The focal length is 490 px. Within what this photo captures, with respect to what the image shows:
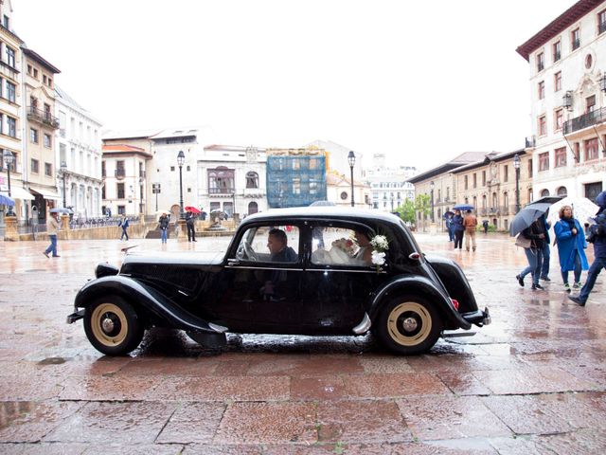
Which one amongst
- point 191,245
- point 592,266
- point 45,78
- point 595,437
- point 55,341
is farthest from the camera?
point 45,78

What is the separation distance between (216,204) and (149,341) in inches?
2858

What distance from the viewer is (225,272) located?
16.6ft

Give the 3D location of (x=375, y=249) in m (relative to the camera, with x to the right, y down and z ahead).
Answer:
(0.75, 0.23, 5.03)

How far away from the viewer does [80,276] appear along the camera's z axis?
12180 mm

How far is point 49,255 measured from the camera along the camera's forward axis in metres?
19.2

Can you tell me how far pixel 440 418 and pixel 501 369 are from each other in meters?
1.42

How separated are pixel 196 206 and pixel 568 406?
7545 centimetres

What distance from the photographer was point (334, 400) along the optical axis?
12.4 ft

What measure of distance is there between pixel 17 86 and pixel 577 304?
47.7 m

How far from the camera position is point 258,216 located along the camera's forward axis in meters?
5.25

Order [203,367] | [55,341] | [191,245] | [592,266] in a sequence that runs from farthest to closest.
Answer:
1. [191,245]
2. [592,266]
3. [55,341]
4. [203,367]

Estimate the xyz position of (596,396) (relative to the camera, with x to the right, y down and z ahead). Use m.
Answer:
(2.28, 1.32, 3.80)

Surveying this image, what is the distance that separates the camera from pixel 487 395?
3.87m

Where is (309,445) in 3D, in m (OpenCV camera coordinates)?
(0.04, 1.36, 3.05)

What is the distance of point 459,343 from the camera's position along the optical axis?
5.54 m

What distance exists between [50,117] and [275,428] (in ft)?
171

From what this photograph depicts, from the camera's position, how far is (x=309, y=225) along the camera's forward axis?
5.11 meters

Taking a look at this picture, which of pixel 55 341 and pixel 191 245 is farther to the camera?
pixel 191 245

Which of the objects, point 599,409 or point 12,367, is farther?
point 12,367

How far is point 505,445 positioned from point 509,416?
18.6 inches

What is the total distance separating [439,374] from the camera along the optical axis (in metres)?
4.38

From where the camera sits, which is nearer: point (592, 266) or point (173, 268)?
point (173, 268)
